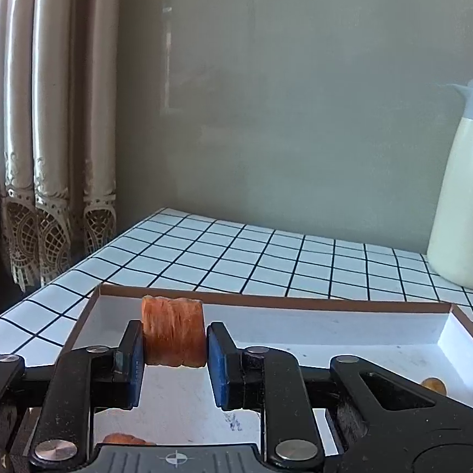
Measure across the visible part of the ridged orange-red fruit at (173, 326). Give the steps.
True size ≈ 2.5 cm
Edge pixels: (173, 367), (174, 298)
Apparent size = √((174 − 173)² + (367 − 298)²) = 69 px
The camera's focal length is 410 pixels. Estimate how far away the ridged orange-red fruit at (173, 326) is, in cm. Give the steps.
Distance = focal length × true size / apparent size = 410 × 2.5 / 69 = 14.9 cm
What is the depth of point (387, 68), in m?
0.524
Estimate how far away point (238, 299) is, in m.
0.338
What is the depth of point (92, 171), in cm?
66.5
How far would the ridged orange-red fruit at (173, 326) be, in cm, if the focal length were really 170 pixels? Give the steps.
Distance = focal length × true size / apparent size = 170 × 2.5 / 69 = 6.2 cm
